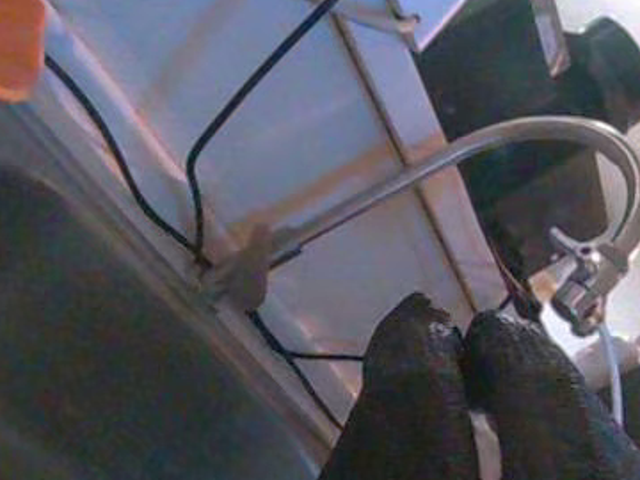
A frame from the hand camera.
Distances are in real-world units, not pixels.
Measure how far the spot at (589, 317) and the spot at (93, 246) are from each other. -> Around 13 in, point to point.
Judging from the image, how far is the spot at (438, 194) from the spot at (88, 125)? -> Around 11 in, point to point.
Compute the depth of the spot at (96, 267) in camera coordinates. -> Roughly 20 in from the viewpoint.
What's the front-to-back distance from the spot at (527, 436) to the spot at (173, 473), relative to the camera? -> About 22 in further away.
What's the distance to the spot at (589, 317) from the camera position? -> I'd estimate 18 in.
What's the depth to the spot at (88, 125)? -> About 21 in.
